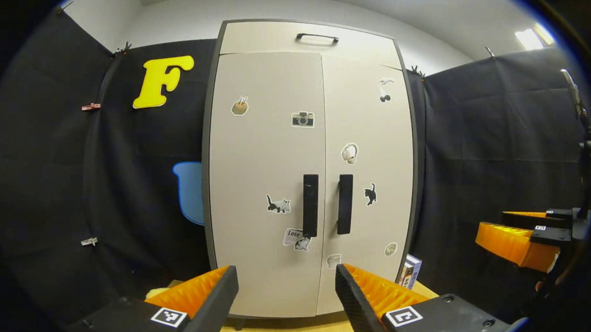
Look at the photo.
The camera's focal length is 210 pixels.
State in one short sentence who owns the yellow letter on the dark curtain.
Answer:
The photo can't show who owns the yellow letter.
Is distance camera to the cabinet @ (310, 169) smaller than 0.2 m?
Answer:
no
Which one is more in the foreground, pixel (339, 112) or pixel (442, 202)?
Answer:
pixel (339, 112)
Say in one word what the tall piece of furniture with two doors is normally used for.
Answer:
Storage
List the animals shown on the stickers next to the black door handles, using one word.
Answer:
Cats
